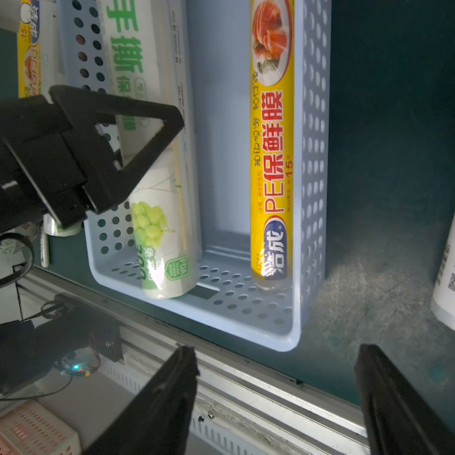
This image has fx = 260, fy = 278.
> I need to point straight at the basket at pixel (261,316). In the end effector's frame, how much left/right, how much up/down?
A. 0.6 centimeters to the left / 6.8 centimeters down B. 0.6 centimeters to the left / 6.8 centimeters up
A
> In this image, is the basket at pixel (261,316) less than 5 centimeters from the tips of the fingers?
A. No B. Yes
A
